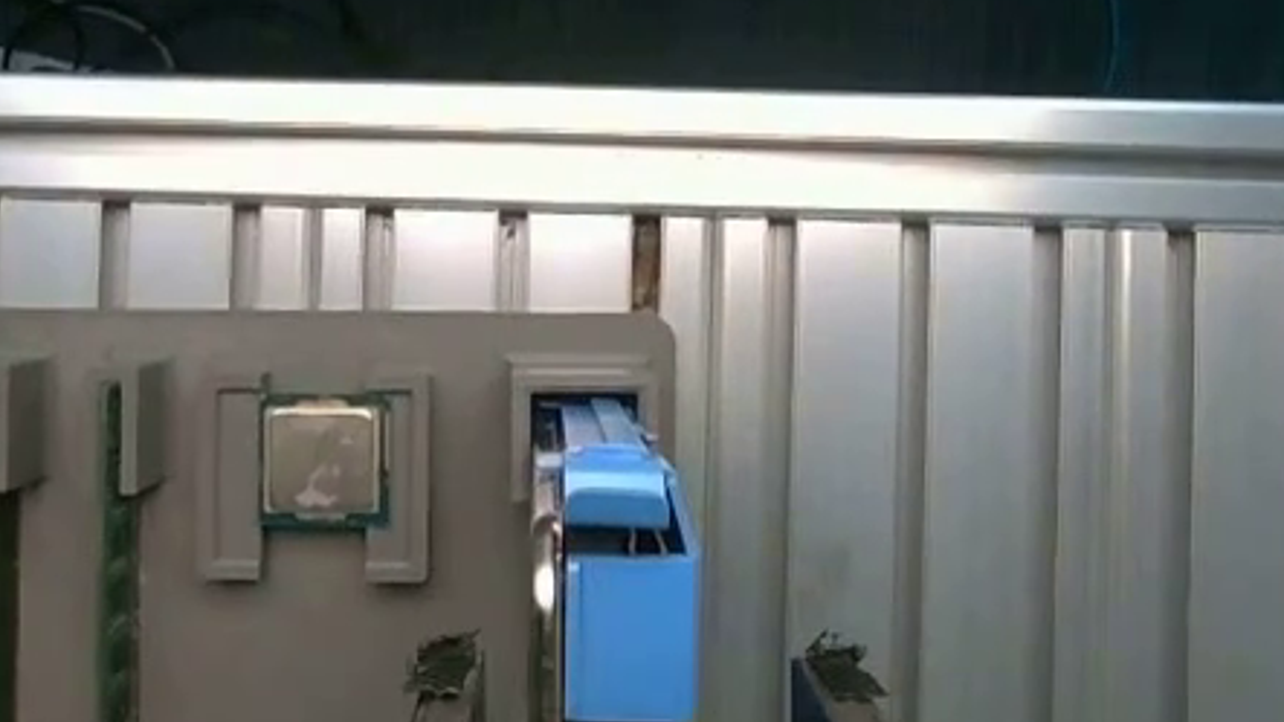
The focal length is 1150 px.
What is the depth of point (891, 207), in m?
0.341
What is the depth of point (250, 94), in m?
0.342
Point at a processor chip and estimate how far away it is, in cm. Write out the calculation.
Pixel: (320, 442)
Edge pixels: (323, 398), (323, 526)
Apparent size = 526 - 398 = 128 px
Physical size ≈ 3.6 cm
Distance from the camera = focal length × physical size / apparent size = 1150 × 3.6 / 128 = 32.3 cm
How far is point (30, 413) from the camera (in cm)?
32.2
